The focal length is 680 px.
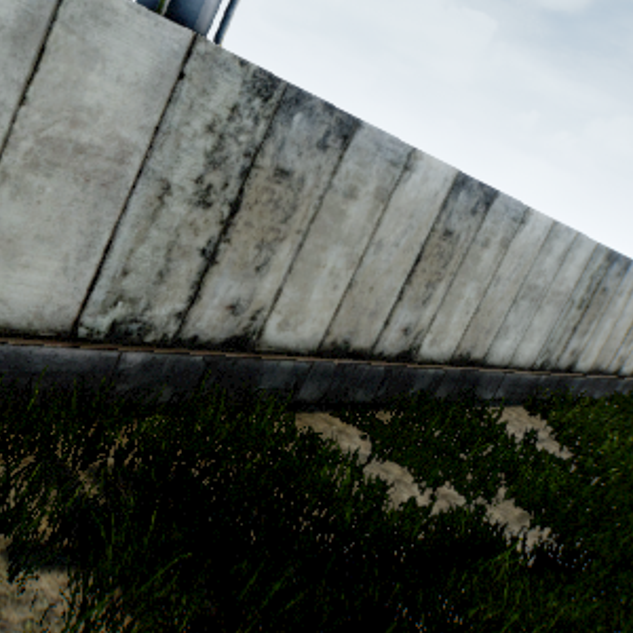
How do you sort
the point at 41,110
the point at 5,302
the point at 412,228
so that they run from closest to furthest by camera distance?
the point at 41,110 → the point at 5,302 → the point at 412,228

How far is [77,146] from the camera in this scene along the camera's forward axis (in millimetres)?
5100

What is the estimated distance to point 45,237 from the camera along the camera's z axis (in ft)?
17.5

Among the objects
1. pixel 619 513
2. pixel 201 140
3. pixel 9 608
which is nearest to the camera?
pixel 9 608

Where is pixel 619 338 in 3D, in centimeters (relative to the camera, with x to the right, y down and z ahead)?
(754, 37, 1823)

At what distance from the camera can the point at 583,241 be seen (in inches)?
532

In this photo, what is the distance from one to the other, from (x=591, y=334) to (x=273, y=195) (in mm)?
11805

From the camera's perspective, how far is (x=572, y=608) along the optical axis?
7432 millimetres

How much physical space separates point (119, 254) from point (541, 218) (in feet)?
26.6

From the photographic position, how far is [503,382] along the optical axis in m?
14.0

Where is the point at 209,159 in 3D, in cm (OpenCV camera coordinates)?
(-101, -150, 612)

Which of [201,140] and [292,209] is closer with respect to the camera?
[201,140]

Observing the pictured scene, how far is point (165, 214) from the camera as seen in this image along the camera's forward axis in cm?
608

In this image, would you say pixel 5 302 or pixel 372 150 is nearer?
pixel 5 302

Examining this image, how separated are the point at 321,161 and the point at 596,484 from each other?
7883 millimetres

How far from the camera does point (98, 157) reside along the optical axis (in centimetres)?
528

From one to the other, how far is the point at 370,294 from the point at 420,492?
248 centimetres

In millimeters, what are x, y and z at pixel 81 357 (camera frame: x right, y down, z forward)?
(-2193, 350, 6199)

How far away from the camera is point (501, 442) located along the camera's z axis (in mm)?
11069

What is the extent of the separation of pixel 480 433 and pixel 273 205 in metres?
5.35

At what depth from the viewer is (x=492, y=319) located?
40.4 ft

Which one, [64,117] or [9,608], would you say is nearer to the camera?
[9,608]

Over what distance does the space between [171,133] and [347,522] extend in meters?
3.84
